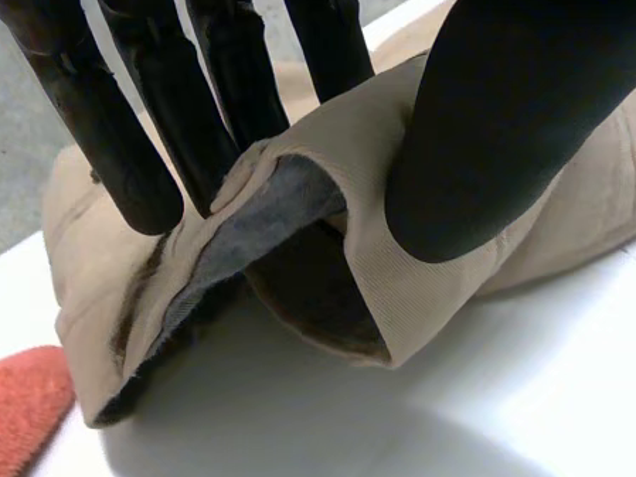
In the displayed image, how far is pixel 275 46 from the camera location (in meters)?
0.74

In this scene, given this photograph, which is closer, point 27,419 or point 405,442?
point 405,442

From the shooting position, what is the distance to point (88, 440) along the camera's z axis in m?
0.21

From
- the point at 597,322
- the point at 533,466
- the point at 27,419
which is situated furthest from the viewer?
the point at 27,419

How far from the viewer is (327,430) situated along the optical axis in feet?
0.59

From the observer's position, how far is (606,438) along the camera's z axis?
145 millimetres

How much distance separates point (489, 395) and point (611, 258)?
71 millimetres

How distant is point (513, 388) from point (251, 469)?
0.279 feet

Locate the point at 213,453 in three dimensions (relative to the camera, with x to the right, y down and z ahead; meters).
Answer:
(-0.035, 0.073, 0.187)

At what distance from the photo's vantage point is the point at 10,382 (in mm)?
229

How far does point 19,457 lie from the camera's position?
205mm

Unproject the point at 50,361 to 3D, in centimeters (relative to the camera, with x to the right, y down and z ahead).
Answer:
(-12.1, 5.6, 24.8)

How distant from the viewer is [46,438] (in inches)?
8.69

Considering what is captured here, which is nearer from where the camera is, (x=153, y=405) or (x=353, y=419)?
(x=353, y=419)

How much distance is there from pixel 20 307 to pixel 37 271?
0.228ft

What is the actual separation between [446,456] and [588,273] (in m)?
0.09

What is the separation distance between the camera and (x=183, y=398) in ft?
0.70
